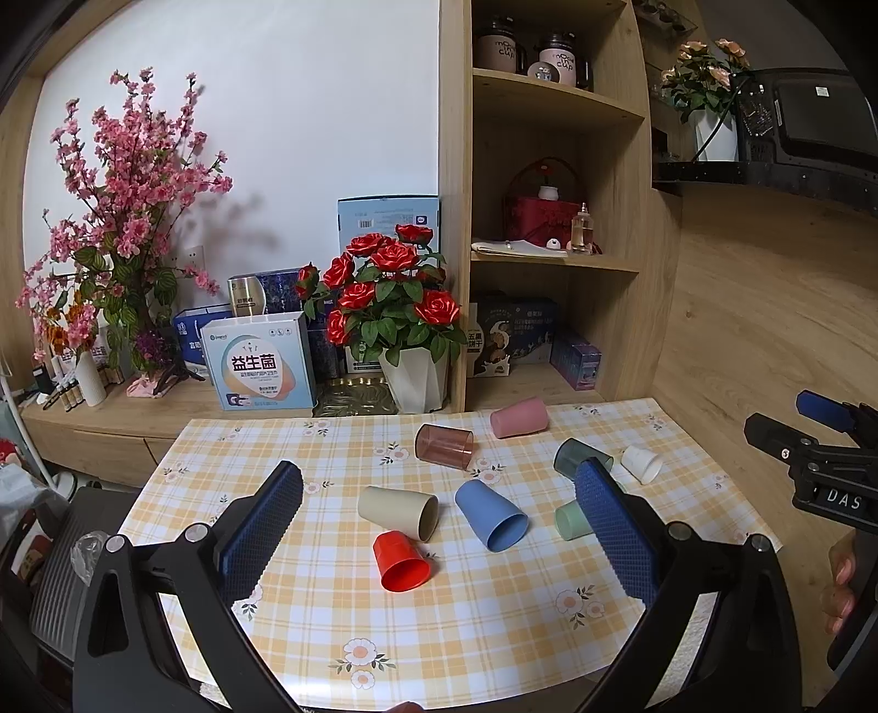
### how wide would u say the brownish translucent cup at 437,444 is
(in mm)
That'd be about 71 millimetres.

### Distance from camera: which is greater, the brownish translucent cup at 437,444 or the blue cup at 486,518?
The farther one is the brownish translucent cup.

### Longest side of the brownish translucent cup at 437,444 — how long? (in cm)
Probably 10.3 centimetres.

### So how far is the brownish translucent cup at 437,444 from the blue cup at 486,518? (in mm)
My estimate is 190 millimetres.

